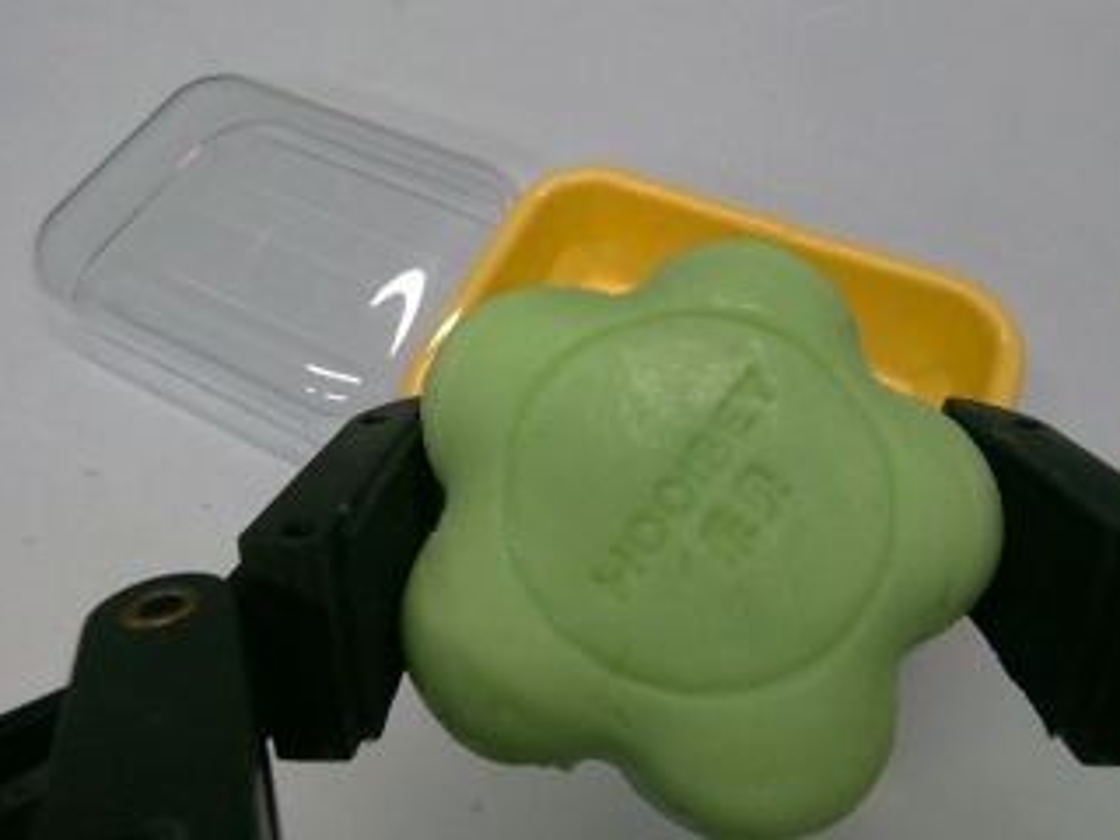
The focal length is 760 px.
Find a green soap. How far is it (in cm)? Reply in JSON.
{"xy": [719, 533], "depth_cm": 6.9}
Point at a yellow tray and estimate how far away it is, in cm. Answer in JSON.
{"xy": [600, 222], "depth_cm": 20.8}
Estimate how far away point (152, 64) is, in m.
0.28
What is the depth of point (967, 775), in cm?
16.6
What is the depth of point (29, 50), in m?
0.29
